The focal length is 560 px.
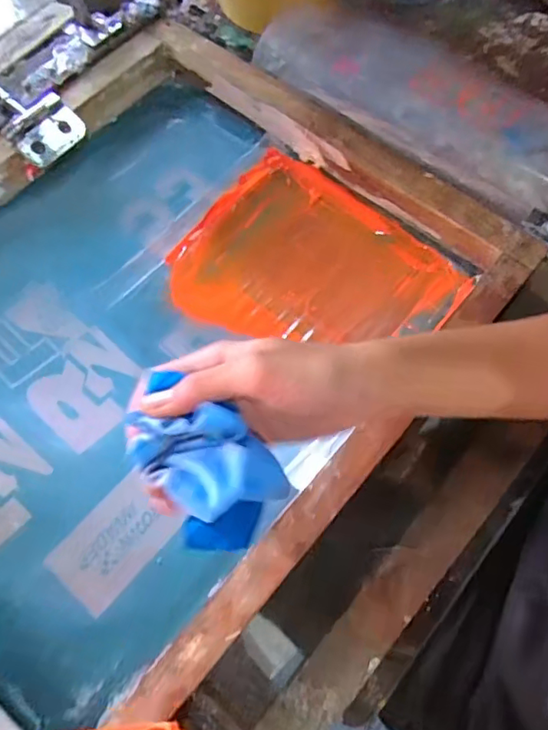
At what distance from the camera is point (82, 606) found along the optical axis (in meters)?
0.419

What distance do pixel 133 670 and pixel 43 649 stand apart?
0.220 ft

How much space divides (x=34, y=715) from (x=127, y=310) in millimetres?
308

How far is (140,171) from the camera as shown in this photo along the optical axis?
0.562 m

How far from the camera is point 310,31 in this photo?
0.560 m

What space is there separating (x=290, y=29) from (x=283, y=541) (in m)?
0.485

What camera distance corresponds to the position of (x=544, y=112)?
1.789 ft

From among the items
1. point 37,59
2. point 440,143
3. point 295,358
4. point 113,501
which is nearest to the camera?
point 295,358

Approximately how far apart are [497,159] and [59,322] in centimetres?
43.7

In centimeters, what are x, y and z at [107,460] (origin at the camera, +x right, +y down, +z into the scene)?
(-13.0, 7.6, 45.6)

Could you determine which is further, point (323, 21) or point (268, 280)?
point (323, 21)

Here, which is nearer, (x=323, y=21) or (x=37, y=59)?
(x=323, y=21)

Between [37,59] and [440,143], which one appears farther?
[37,59]

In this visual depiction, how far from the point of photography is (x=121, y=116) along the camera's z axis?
23.21 inches

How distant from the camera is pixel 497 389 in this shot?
13.82 inches

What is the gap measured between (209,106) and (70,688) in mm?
527

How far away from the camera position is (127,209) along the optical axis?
21.43 inches

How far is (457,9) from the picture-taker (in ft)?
2.004

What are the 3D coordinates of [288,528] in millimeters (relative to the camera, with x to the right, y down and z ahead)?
(11, 114, 395)

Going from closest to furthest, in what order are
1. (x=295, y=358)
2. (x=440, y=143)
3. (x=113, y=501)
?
(x=295, y=358) → (x=113, y=501) → (x=440, y=143)

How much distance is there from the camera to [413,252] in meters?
0.506

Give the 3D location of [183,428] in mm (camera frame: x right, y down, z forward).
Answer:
(-48, 34, 307)

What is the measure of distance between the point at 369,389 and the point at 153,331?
0.235m
